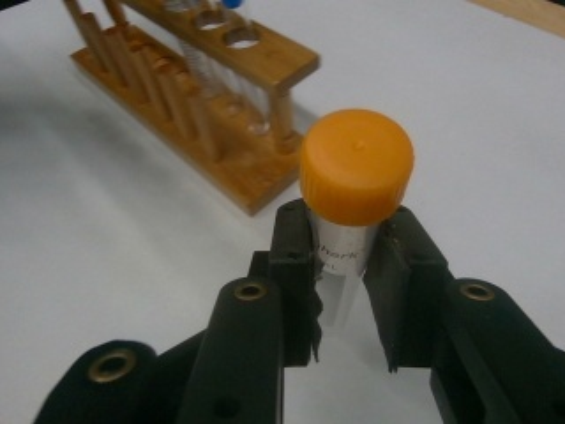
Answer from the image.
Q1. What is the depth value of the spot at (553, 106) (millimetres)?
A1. about 291 millimetres

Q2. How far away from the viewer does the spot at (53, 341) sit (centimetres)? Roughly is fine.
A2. about 22 centimetres

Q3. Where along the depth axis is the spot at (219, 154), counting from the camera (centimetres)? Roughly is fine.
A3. about 26 centimetres

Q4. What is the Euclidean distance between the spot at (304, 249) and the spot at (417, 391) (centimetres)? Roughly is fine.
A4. about 15 centimetres

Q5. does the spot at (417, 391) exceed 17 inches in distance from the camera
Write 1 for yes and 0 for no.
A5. 0

